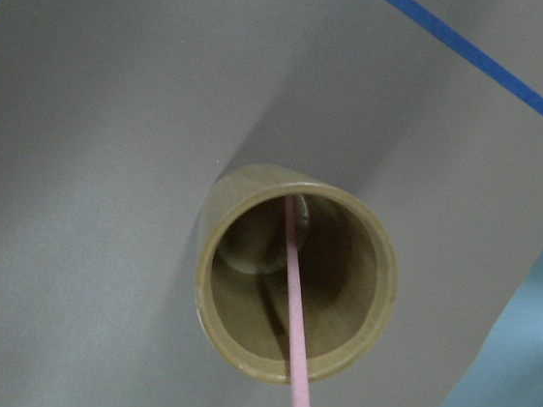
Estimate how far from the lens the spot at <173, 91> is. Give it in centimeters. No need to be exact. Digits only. 28
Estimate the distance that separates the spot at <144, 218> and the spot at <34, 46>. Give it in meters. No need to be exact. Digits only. 0.12
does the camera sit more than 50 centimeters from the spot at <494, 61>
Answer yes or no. no
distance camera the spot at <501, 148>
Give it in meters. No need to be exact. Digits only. 0.32
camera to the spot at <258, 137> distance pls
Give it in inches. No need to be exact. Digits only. 11
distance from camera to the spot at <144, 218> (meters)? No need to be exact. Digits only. 0.29
